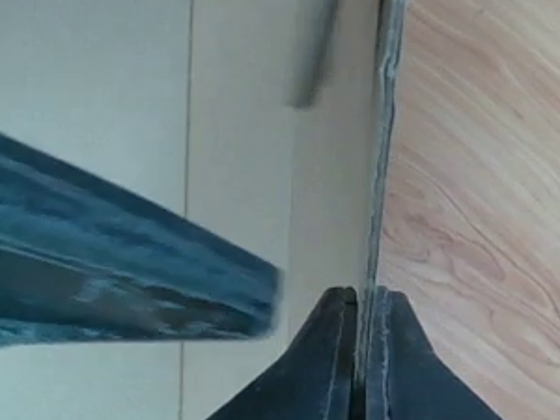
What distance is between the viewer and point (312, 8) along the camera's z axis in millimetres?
339

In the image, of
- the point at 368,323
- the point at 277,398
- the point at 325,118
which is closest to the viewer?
the point at 277,398

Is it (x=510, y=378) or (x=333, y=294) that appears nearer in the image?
(x=333, y=294)

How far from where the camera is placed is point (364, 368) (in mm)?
102

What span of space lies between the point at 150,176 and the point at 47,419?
12.7 cm

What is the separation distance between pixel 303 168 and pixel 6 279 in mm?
269

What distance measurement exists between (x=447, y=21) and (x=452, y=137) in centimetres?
5.4

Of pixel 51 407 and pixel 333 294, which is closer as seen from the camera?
pixel 333 294

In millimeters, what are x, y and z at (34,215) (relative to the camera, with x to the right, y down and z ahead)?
(-20, 0, 68)

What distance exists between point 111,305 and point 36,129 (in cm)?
29.9

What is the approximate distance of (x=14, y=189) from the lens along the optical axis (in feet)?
0.218

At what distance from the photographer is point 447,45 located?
1.210 feet

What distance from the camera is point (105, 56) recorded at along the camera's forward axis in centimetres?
35.5

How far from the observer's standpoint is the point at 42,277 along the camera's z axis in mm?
77

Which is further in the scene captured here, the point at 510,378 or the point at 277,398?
the point at 510,378

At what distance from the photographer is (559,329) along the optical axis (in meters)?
0.374

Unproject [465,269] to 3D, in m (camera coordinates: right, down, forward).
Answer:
(0.089, 0.028, 0.375)

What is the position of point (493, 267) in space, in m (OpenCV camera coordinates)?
(0.103, 0.028, 0.374)

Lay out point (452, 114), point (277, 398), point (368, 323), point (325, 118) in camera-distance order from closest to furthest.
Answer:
point (277, 398) < point (368, 323) < point (325, 118) < point (452, 114)

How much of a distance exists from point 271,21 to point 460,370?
0.185m

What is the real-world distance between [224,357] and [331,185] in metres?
0.095

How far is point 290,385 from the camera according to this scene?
3.77 inches

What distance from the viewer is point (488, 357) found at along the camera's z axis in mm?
377
